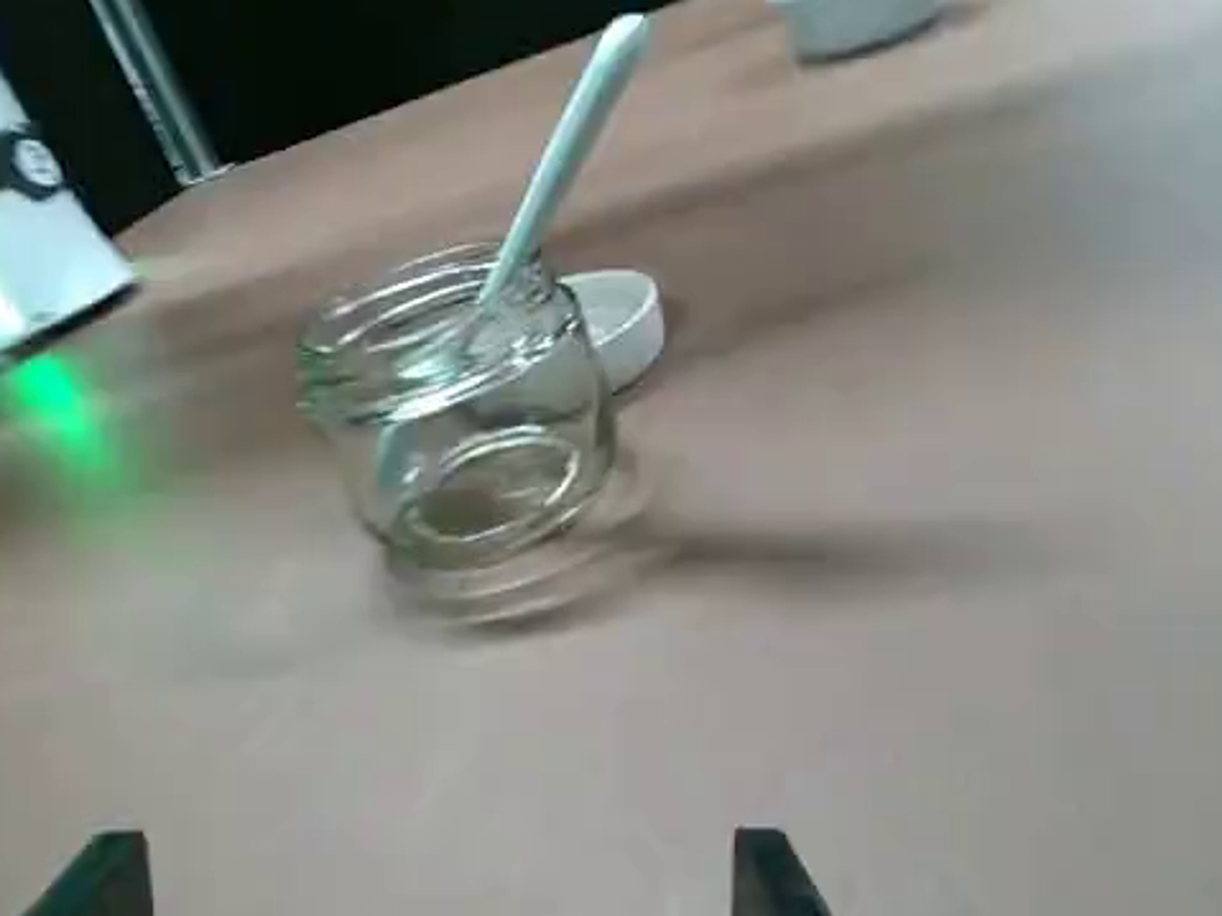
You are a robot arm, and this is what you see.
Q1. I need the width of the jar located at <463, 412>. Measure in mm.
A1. About 79 mm across.

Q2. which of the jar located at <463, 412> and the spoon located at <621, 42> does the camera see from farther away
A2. The jar lies farther out.

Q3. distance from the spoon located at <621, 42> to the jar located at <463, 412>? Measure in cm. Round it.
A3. Around 10 cm.

